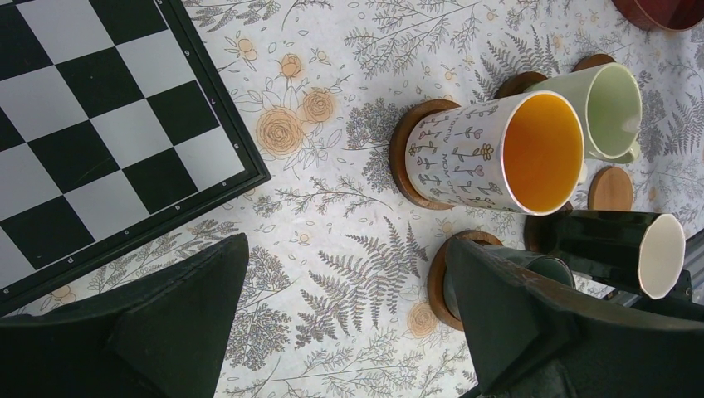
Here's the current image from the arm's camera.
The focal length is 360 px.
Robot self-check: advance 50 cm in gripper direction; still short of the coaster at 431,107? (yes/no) no
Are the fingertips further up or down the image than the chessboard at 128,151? The fingertips are further down in the image.
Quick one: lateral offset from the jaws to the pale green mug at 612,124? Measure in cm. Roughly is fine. Best guess: 26 cm right.
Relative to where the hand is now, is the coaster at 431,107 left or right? right
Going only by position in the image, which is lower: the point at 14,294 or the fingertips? The point at 14,294 is lower in the image.
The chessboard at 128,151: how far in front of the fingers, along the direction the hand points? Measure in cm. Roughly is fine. Around 10 cm forward.
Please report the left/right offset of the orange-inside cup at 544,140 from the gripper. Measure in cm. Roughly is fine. Approximately 15 cm right.
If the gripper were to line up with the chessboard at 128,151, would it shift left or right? It's left for the chessboard at 128,151.
